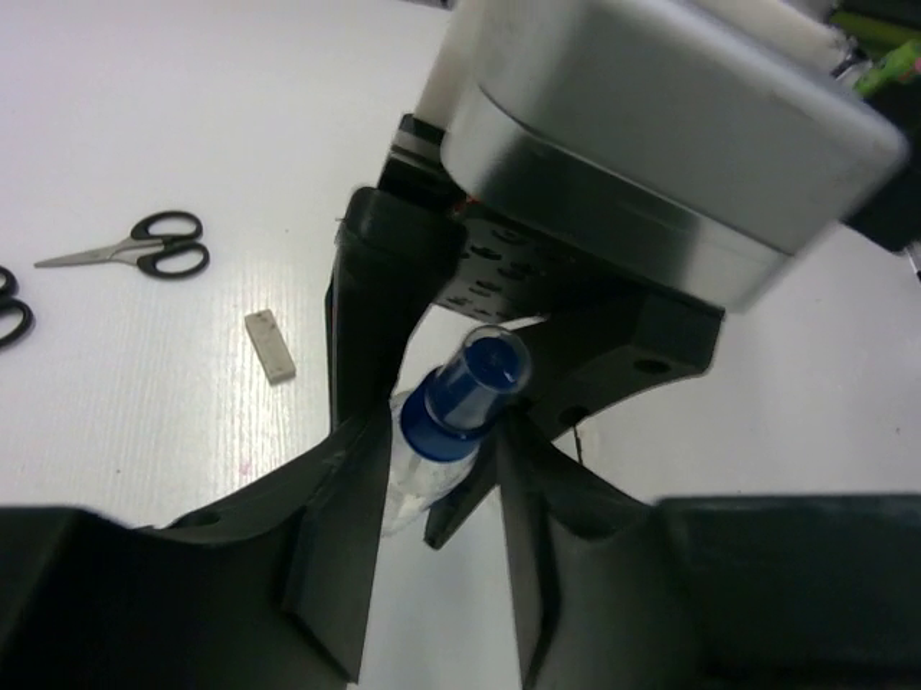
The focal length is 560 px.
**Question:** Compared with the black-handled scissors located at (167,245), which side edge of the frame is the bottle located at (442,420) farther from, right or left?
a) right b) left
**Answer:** b) left

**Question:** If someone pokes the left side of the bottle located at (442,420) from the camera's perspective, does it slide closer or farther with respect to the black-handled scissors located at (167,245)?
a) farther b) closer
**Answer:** a) farther

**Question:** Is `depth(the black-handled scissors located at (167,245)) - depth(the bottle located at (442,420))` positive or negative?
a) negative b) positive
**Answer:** b) positive

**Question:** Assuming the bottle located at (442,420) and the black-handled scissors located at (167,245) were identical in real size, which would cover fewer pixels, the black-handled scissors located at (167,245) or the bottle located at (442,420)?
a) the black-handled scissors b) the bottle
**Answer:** a) the black-handled scissors

